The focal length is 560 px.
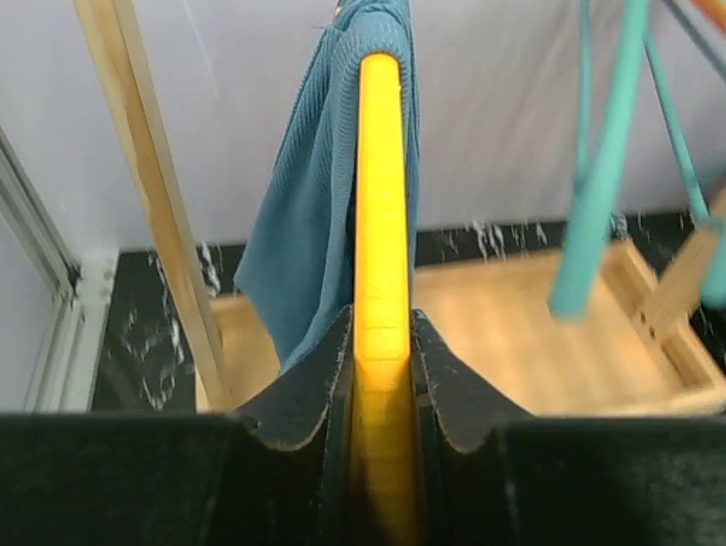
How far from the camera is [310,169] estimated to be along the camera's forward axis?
8.68 inches

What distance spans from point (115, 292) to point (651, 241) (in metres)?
0.755

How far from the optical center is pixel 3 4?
0.499 metres

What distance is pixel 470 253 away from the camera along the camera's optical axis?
0.778 metres

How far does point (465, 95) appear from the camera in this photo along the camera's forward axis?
633mm

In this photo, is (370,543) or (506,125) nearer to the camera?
(370,543)

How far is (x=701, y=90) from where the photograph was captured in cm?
67.3

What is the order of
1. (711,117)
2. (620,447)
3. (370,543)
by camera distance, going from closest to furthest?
(620,447) → (370,543) → (711,117)

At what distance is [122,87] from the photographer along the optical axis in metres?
0.279

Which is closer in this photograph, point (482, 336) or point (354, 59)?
point (354, 59)

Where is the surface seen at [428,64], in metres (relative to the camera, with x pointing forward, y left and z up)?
(0.595, -0.072, 0.228)

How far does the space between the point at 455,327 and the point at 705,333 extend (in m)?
0.335

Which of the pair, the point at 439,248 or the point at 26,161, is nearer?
the point at 26,161

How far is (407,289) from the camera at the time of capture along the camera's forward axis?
4.59 inches

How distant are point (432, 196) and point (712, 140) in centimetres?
40.8

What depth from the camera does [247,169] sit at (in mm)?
680

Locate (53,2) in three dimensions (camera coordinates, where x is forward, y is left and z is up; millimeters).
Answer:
(501, 278, 244)

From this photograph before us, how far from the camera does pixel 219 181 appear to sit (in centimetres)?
68.8

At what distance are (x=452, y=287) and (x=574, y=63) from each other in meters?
0.306

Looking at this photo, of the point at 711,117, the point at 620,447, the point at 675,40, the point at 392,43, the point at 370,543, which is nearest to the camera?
the point at 620,447

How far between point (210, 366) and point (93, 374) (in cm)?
23.3

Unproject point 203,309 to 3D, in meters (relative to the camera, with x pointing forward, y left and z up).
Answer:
(0.448, 0.125, -0.028)
